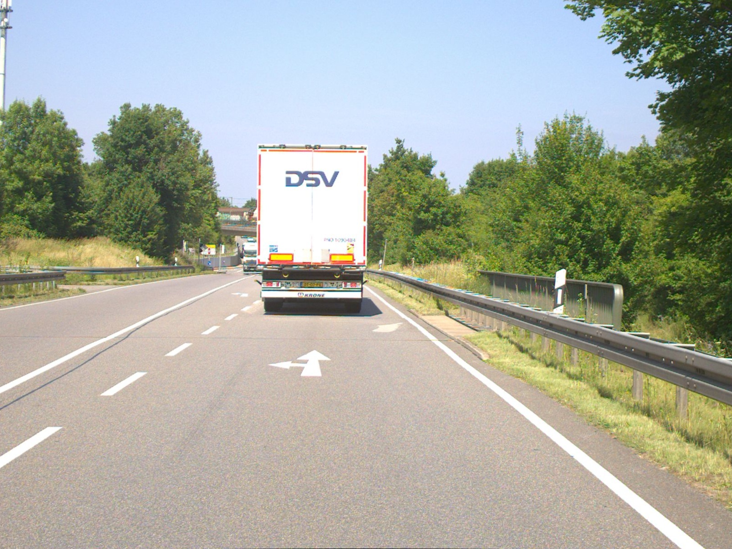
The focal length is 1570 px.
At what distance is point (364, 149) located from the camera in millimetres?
35718

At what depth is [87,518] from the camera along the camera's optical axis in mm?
8795

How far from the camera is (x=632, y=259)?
4365 centimetres

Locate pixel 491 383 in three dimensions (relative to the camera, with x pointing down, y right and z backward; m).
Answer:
(1.23, 1.43, -17.92)

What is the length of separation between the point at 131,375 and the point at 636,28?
9416 millimetres

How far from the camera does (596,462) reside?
11.2 meters

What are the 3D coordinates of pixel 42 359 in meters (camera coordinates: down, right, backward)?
(1.11, -4.24, -20.52)

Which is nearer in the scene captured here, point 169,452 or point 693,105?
point 169,452

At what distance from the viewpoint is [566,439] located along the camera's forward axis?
12629 millimetres

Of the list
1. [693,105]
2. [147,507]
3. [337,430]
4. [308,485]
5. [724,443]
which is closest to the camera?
[147,507]

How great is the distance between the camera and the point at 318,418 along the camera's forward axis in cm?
1386

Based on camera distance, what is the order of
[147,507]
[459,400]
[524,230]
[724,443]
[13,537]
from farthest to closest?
[524,230], [459,400], [724,443], [147,507], [13,537]

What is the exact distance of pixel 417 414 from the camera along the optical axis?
47.5 feet

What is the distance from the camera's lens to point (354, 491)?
9.78 m

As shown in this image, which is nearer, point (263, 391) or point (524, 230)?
point (263, 391)

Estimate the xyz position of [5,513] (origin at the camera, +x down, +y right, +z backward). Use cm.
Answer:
(135, -205, -889)

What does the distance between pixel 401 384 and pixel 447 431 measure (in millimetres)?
4814

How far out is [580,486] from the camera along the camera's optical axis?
10.1m

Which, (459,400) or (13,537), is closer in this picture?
(13,537)

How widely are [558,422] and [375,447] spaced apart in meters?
2.57

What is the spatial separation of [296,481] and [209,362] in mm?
10187

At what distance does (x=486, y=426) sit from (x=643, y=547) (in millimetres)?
5333

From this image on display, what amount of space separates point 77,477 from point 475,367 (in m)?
10.8
